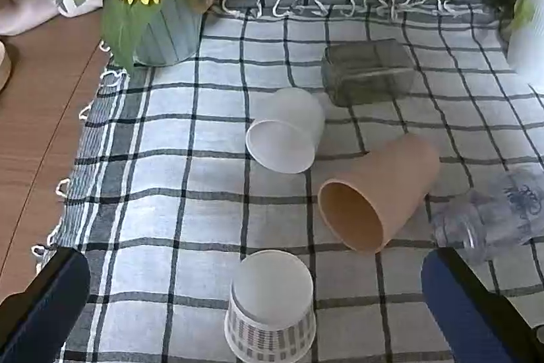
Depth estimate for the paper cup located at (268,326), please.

22.5 cm

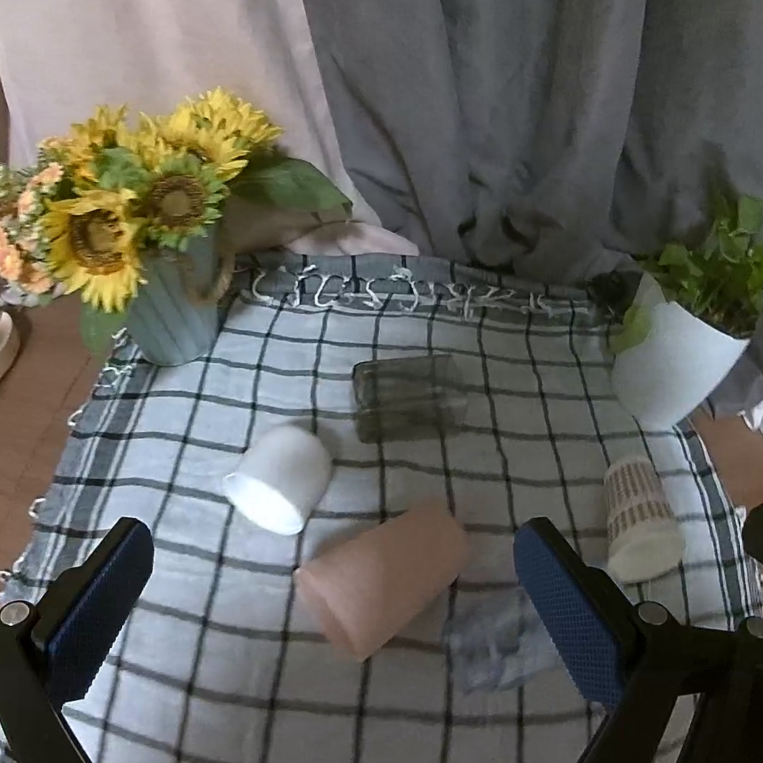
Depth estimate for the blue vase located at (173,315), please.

40.9 cm

